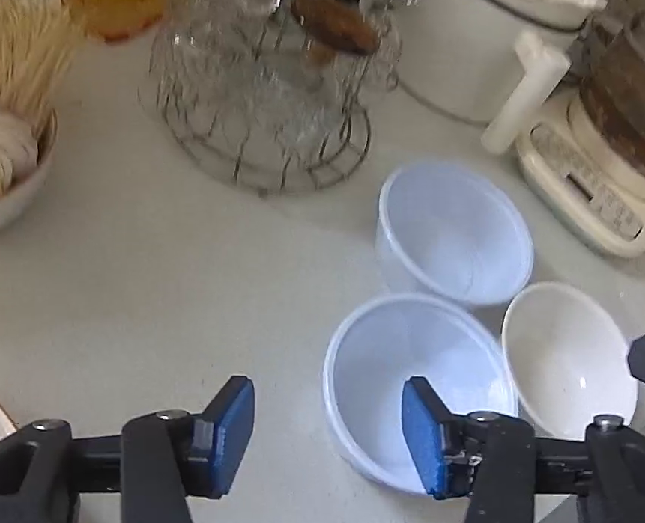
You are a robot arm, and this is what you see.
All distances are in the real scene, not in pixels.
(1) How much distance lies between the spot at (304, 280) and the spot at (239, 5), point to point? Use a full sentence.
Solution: The distance separating the spot at (304, 280) and the spot at (239, 5) is roughly 181 mm.
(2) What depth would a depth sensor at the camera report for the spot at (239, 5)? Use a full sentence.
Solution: The estimated depth of the spot at (239, 5) from the camera is 312 mm.
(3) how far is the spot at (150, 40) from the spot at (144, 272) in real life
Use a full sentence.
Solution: The spot at (144, 272) and the spot at (150, 40) are 241 mm apart.
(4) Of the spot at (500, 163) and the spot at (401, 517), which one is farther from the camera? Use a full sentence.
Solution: Of the two, the spot at (401, 517) and the spot at (500, 163), the farther is the spot at (500, 163).
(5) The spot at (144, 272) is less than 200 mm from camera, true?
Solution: no
